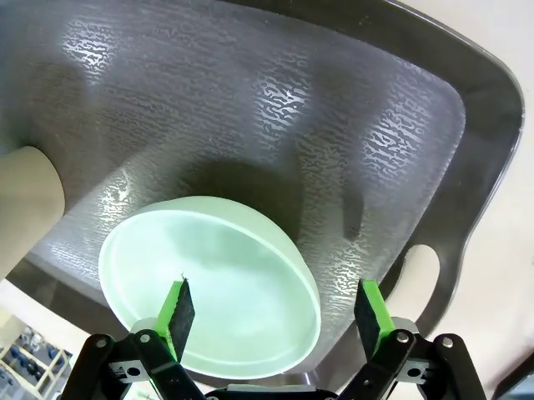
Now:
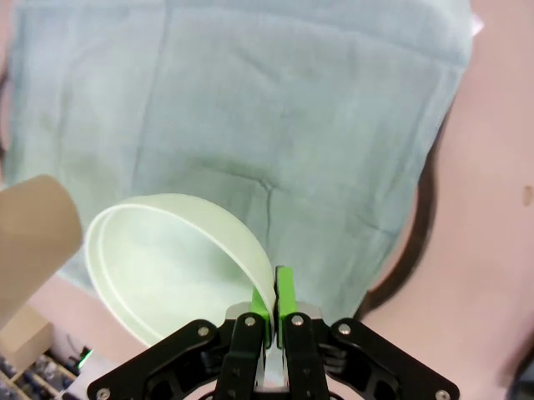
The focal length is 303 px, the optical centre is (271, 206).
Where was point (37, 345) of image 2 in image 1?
hidden
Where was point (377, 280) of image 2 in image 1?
hidden
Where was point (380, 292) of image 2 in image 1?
hidden
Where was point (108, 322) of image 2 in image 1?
hidden
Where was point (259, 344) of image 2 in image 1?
on the gripper
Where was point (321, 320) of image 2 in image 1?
on the gripper
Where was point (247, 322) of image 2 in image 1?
on the gripper
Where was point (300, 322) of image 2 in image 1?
on the gripper
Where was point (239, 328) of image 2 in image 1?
on the gripper
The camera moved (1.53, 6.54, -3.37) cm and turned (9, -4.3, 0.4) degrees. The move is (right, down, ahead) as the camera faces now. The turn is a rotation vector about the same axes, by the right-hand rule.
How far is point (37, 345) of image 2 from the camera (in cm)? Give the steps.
Match in image 1: hidden, so can't triangulate
Depth ≈ 181.0 cm
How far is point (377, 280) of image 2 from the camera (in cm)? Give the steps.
Match in image 1: hidden, so can't triangulate
Depth ≈ 19.1 cm
